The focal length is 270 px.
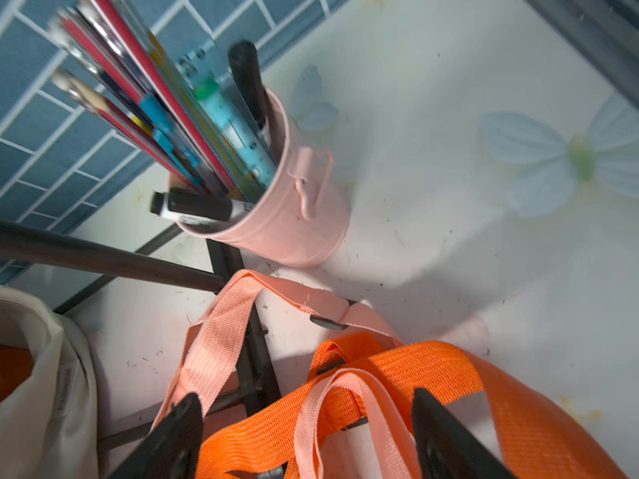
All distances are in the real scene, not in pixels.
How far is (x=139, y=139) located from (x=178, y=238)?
0.211m

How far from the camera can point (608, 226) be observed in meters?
0.182

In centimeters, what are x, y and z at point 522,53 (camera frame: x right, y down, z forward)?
(15.7, -13.5, 22.7)

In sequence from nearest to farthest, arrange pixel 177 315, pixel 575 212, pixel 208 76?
pixel 208 76 → pixel 575 212 → pixel 177 315

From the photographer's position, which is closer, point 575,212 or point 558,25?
point 575,212

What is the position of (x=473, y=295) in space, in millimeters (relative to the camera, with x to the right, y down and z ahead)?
(107, 37, 198)

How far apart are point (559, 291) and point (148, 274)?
27.1 cm

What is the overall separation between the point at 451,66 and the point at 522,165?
103 millimetres

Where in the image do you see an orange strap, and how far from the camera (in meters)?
(389,365), 0.165 meters

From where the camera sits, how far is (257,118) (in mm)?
164

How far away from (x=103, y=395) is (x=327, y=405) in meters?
0.307

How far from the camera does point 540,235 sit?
0.634 ft

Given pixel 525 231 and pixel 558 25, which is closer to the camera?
pixel 525 231

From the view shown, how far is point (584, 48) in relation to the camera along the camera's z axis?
0.213 meters

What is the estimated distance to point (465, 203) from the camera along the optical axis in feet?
0.705

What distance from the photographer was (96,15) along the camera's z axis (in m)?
0.112

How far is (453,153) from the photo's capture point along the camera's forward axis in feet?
0.745

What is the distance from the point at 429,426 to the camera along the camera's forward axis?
0.081 metres
